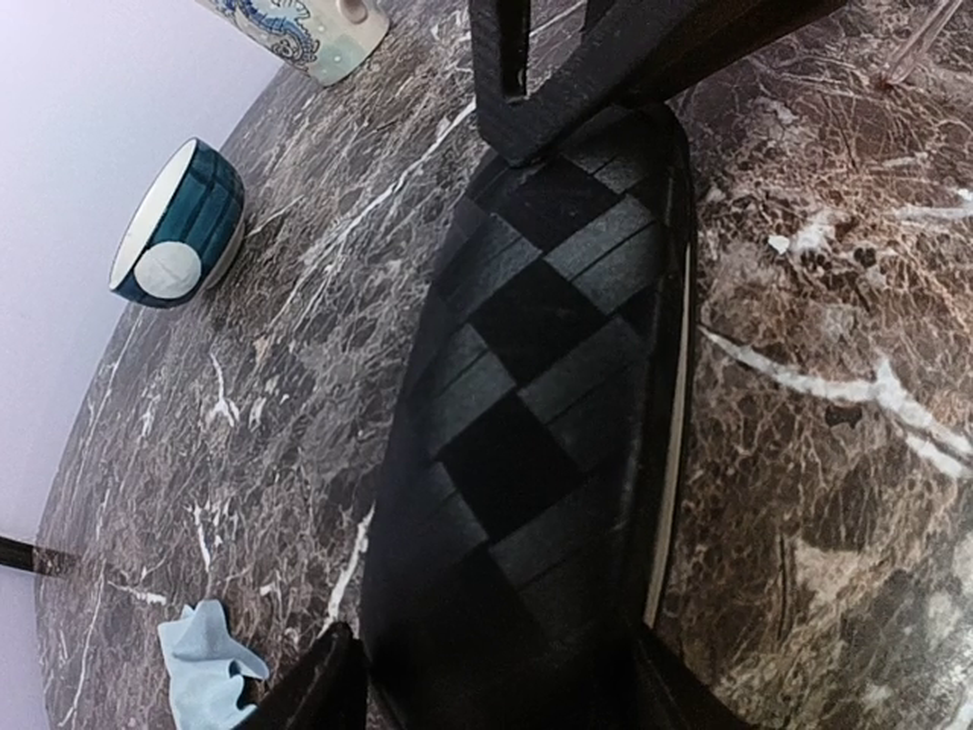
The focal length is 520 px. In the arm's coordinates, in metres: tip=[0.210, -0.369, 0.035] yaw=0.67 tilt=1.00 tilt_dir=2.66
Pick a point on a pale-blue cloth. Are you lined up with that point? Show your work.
Pale-blue cloth: at (207, 665)
Where the gripper would land if it went straight down: (486, 643)
Error right in the picture ~ -0.128 m
Error up in the picture ~ -0.022 m
Picture right, in the arm's axes = (cos(yaw), sin(yaw)) = (cos(0.67), sin(0.67)) = (0.784, 0.621)
Picture up, in the arm's axes = (-sin(yaw), cos(yaw)) = (-0.621, 0.784)
Move = error right * picture right + error up * picture up = -0.128 * (0.784, 0.621) + (-0.022) * (-0.621, 0.784) = (-0.087, -0.097) m
New position = tip + move = (0.210, -0.369) + (-0.087, -0.097) = (0.123, -0.466) m
Length of the move = sqrt((-0.087)**2 + (-0.097)**2) = 0.130 m
Lined up (within 0.02 m)? 0.130 >= 0.02, so no
